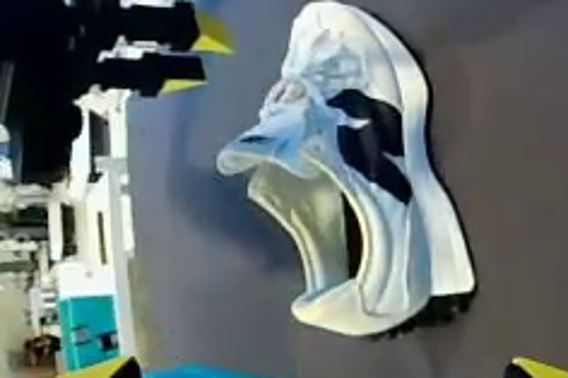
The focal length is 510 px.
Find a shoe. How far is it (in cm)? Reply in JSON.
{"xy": [338, 162], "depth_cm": 33.1}
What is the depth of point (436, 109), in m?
0.384
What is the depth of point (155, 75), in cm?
31.9
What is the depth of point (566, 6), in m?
0.289
